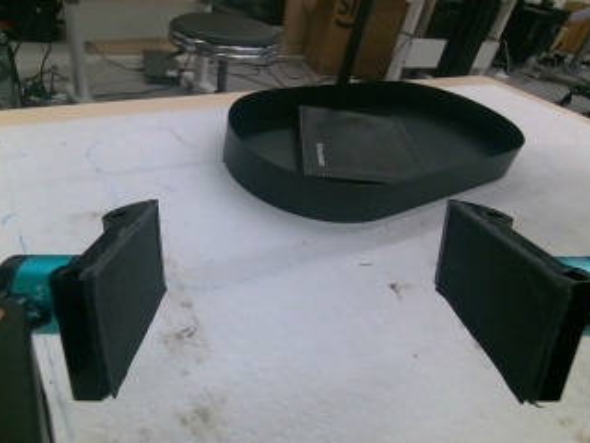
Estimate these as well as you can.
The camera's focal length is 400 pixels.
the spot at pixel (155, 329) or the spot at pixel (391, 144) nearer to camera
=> spot at pixel (155, 329)
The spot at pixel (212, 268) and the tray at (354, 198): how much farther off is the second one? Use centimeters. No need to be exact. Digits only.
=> 4
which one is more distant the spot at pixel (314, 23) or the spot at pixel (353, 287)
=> spot at pixel (314, 23)
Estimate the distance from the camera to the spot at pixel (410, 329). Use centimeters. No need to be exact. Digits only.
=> 21
